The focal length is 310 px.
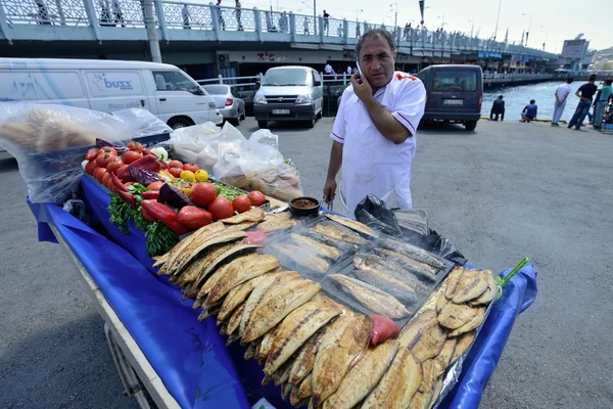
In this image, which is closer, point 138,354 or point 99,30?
point 138,354

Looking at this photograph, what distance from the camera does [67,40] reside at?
12.7m

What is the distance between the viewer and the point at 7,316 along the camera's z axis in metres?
2.91

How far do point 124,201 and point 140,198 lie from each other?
10.4 inches

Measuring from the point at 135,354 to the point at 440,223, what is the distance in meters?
4.22

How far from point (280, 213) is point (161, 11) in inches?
690

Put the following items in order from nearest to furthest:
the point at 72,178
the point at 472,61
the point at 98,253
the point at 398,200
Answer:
the point at 98,253
the point at 398,200
the point at 72,178
the point at 472,61

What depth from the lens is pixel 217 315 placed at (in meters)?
1.33

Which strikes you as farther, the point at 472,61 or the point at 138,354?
the point at 472,61

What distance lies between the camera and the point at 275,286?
1.20 meters

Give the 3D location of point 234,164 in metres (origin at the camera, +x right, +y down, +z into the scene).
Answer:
(-0.68, -0.38, 2.88)

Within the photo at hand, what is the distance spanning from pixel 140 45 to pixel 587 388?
812 inches

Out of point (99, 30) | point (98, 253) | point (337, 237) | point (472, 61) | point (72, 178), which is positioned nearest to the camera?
point (337, 237)

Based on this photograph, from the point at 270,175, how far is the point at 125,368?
184 cm

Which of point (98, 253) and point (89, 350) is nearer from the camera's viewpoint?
point (98, 253)

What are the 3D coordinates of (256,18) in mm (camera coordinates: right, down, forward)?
(-3076, -11513, 19094)

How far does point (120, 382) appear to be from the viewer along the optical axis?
7.55 ft

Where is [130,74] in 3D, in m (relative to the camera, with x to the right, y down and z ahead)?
(-4.51, -3.33, 7.87)

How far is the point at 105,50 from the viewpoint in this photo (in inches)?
671

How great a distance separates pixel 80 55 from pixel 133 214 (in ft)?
66.4

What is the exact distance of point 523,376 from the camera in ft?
7.50

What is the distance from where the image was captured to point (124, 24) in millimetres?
13938

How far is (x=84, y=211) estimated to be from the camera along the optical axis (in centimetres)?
312
